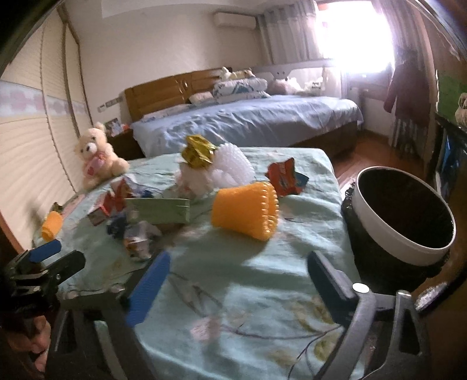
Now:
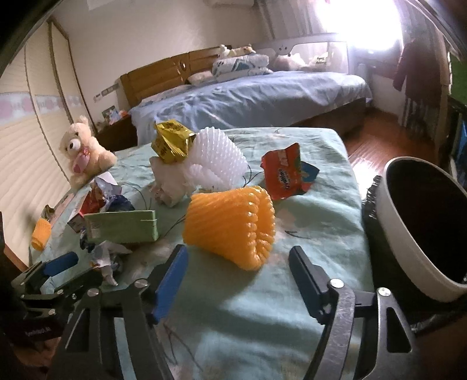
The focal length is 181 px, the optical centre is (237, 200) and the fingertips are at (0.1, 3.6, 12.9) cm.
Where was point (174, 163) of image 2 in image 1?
[200, 168]
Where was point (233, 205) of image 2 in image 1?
[252, 193]
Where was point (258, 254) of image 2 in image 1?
[269, 229]
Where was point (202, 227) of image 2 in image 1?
[227, 211]
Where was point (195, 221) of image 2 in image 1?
[220, 207]
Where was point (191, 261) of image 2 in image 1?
[217, 237]
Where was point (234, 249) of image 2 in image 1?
[251, 226]
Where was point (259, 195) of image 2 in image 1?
[269, 187]
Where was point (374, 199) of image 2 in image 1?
[351, 197]
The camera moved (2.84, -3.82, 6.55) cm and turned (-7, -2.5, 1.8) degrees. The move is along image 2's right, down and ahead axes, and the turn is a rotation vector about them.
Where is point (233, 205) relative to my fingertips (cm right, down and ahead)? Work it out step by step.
Match in image 1: (252, 193)
Lens distortion: small
Without the rotation = (252, 193) rotated by (7, 2.5, -1.8) degrees = (260, 170)
Shift in y = 170 − 205 = -35 px
Pixels from centre = 170 − 200 = -30 px
Depth = (focal length × move down − pixels from centre × move ahead) ÷ shift = (181 × (-3.82) − (-30) × 6.55) ÷ (-35) = (-691.42 − (-196.5)) ÷ (-35) = -494.92 ÷ (-35) = 14.1 cm
Right of the camera = (x − centre x) × depth ÷ focal length = (233 − 237) × 14.1 ÷ 181 = -0.3 cm
Down from the camera = (y − centre y) × depth ÷ focal length = (205 − 200) × 14.1 ÷ 181 = 0.4 cm
From the fingertips = (right, down, depth) − fingertips = (-0.3, 0.4, 14.1) − (0.1, 3.6, 12.9) = (-0.4, -3.2, 1.2) cm
Would the fingertips close on that exact spot? no
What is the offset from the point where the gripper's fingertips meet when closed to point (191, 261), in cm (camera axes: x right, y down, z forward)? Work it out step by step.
Match in image 1: (217, 237)
Lens distortion: small
Without the rotation = (217, 237) rotated by (7, 2.5, -1.8) degrees = (226, 215)
Shift in y = 215 − 261 = -46 px
Pixels from centre = 215 − 200 = 15 px
Depth = (focal length × move down − pixels from centre × move ahead) ÷ shift = (181 × (-3.82) − 15 × 6.55) ÷ (-46) = (-691.42 − 98.25) ÷ (-46) = -789.67 ÷ (-46) = 17.2 cm
Right of the camera ≈ -4.7 cm
Down from the camera ≈ 6.1 cm
From the fingertips = (right, down, depth) − fingertips = (-4.7, 6.1, 17.2) − (0.1, 3.6, 12.9) = (-4.8, 2.5, 4.3) cm
Would the fingertips close on that exact spot? no
